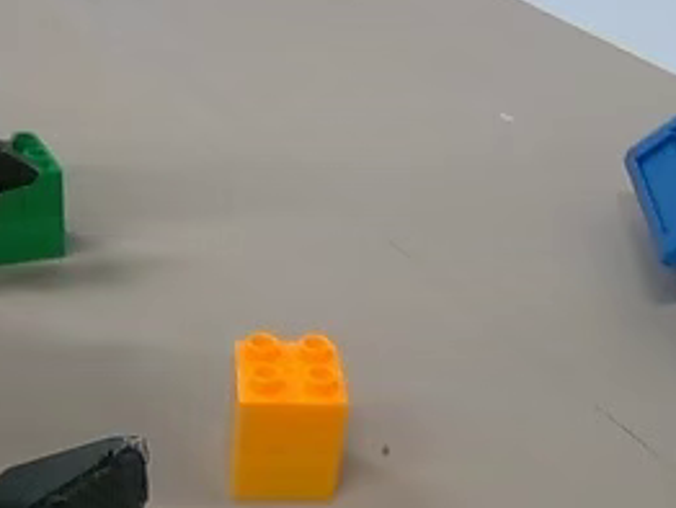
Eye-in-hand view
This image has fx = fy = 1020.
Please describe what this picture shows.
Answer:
The picture shows a grey surface with an orange-yellow toy block near the bottom, part of a green block at the left, part of a blue object at the right, and dark gripper fingers at the left side.
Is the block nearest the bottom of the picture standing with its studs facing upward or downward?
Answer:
Studs facing upward
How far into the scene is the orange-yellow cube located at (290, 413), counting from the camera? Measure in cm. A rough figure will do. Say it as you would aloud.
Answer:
Twenty-eight centimetres
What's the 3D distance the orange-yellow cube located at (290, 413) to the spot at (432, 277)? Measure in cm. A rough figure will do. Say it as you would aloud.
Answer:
Sixteen centimetres
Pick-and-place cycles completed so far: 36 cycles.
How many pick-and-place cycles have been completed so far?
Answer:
36 cycles
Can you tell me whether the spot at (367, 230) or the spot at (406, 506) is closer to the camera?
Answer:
The spot at (406, 506)
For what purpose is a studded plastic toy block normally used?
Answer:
Building toy structures
